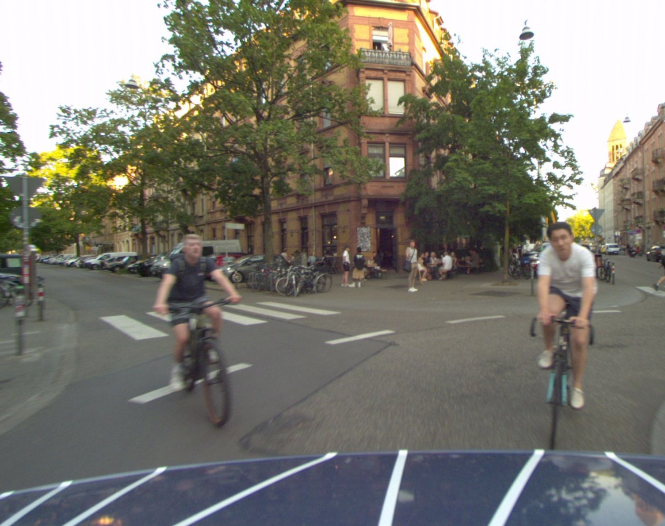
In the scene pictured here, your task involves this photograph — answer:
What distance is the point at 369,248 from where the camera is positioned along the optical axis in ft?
76.1

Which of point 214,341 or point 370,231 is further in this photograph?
point 370,231

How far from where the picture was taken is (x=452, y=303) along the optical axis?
1159 centimetres

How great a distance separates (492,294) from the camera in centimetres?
1279

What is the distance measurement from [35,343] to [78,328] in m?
1.81

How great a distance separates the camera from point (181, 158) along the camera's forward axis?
21.0 meters

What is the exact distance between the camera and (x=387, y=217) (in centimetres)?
2412

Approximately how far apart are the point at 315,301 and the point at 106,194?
3091cm

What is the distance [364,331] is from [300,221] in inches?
794

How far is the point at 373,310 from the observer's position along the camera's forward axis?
11458 mm

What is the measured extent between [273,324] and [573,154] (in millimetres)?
12168

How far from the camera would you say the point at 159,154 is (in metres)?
20.3

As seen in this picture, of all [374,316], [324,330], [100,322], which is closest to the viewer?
[324,330]

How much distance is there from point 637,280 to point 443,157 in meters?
12.8

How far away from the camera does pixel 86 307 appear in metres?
15.1

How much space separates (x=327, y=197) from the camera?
25050mm

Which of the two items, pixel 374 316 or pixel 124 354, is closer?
pixel 124 354

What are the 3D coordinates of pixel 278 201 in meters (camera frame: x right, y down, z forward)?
(-3.57, -4.44, 30.19)

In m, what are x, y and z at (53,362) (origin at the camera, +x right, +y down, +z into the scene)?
(-4.25, 1.54, 7.31)

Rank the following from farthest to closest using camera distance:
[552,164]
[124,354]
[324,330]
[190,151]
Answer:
[190,151], [552,164], [324,330], [124,354]

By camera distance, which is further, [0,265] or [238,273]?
[0,265]

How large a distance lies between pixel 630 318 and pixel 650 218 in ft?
175

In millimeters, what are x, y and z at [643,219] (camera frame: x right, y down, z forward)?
(45583, -6322, 51506)
